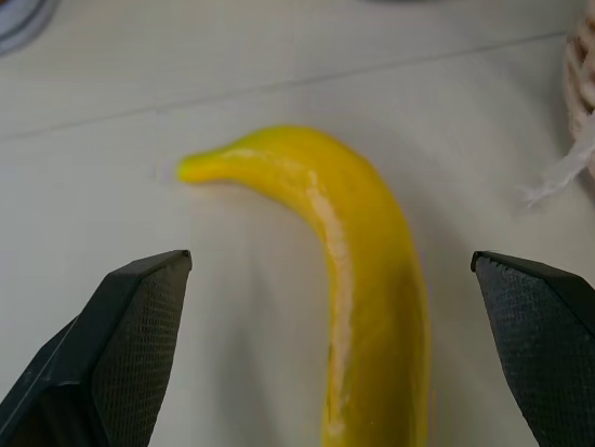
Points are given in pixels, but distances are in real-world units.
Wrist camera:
Question: Now find how far the spot at (592, 347) is from the spot at (375, 71).
Answer: Estimated: 17.2 centimeters.

Question: I need to know which is nearer the camera, the spot at (439, 82) or the spot at (517, 310).
Answer: Closer: the spot at (517, 310)

Question: quick check: the spot at (93, 327) or the spot at (176, 172) closer to cam?
Answer: Looks like the spot at (93, 327).

